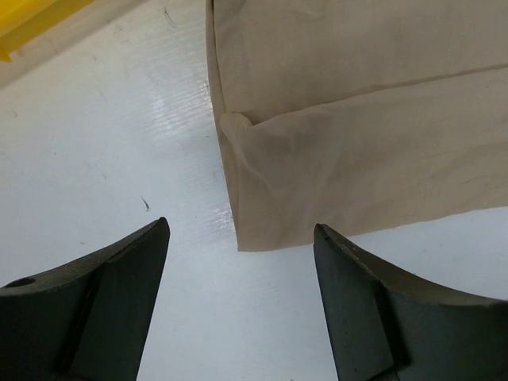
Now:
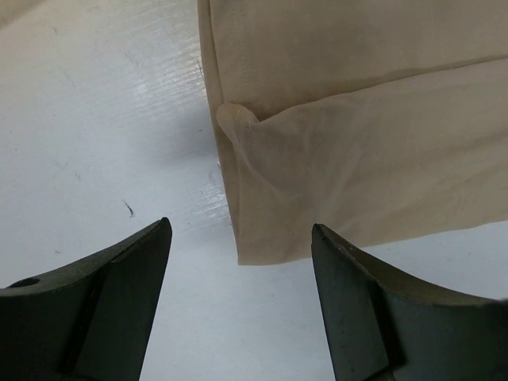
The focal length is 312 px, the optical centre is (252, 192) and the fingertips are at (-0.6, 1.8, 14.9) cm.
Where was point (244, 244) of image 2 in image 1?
[243, 234]
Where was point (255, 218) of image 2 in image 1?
[252, 209]
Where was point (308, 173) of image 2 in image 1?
[295, 169]
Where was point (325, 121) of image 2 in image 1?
[307, 126]
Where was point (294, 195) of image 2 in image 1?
[284, 189]
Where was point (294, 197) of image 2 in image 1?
[284, 190]
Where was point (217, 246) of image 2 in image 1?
[219, 236]
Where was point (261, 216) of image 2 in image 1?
[257, 207]
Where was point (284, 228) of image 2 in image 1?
[277, 218]
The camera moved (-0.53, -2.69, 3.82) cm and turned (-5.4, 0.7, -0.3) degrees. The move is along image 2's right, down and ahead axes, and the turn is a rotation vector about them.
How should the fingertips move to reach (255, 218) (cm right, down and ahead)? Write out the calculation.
Same point in image 1: (252, 209)
Lens distortion: small
Corrected for the turn = (252, 209) rotated by (5.4, -0.7, 0.3) degrees = (248, 180)
Shift in y = 180 - 218 = -38 px
Pixels from centre = 180 - 192 = -12 px
Depth = (focal length * move down - pixels from centre * move ahead) / shift = (312 * (-2.69) - (-12) * 3.82) / (-38) = (-839.28 - (-45.84)) / (-38) = -793.44 / (-38) = 20.9 cm
Right of the camera = (x - centre x) * depth / focal length = (255 - 252) * 20.9 / 312 = 0.2 cm
Down from the camera = (y - centre y) * depth / focal length = (218 - 192) * 20.9 / 312 = 1.7 cm
From the fingertips = (right, down, depth) - fingertips = (0.2, 1.7, 20.9) - (-0.6, 1.8, 14.9) = (0.8, -0.1, 6.0) cm
If I closed now, would that point be between the fingertips? no
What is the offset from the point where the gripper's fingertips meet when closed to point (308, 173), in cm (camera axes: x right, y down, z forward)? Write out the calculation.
Same point in image 1: (295, 169)
Lens distortion: small
Corrected for the turn = (295, 169) rotated by (5.4, -0.7, 0.3) degrees = (292, 139)
Shift in y = 139 - 173 = -34 px
Pixels from centre = 139 - 192 = -53 px
Depth = (focal length * move down - pixels from centre * move ahead) / shift = (312 * (-2.69) - (-53) * 3.82) / (-34) = (-839.28 - (-202.46)) / (-34) = -636.82 / (-34) = 18.7 cm
Right of the camera = (x - centre x) * depth / focal length = (308 - 252) * 18.7 / 312 = 3.4 cm
Down from the camera = (y - centre y) * depth / focal length = (173 - 192) * 18.7 / 312 = -1.1 cm
From the fingertips = (right, down, depth) - fingertips = (3.4, -1.1, 18.7) - (-0.6, 1.8, 14.9) = (4.0, -2.9, 3.8) cm
If I closed now, would that point be between the fingertips? no
